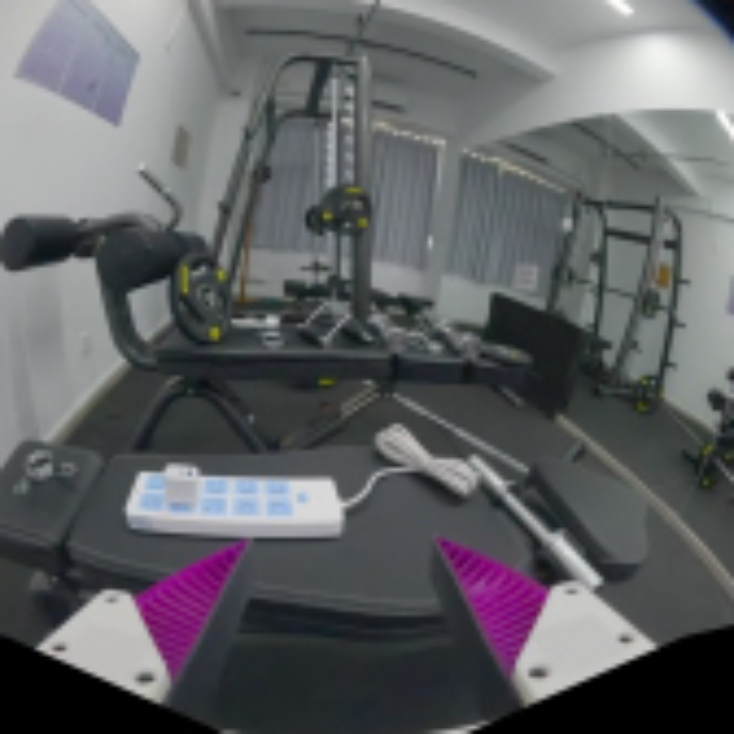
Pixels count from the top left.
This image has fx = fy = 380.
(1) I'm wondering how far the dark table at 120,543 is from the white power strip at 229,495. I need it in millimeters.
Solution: 169
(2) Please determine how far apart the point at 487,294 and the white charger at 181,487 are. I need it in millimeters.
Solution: 5375
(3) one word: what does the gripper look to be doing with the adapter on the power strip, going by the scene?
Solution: unplugging
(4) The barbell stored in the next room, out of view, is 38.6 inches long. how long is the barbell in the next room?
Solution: 38.6 inches
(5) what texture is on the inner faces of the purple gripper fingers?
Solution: They have a row of parallel ridges.
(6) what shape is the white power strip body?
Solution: It's a long rectangular block.
